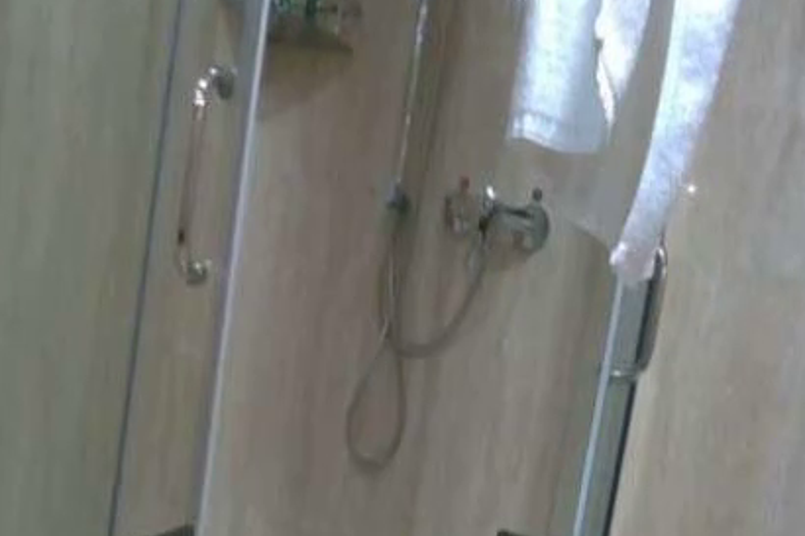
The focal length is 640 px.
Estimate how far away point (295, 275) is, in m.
1.389
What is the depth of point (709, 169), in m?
1.079
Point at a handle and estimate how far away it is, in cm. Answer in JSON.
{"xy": [216, 83], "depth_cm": 56.3}
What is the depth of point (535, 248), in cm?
120.7
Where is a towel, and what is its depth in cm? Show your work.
Pixel: (588, 42)
Edges: (522, 37), (719, 74)
Size in the image = sqrt((719 - 522)**2 + (74 - 37)**2) = 200 px
Physical size ~ 15.0 cm
Depth = focal length * physical size / size in the image = 640 * 15.0 / 200 = 48.0 cm
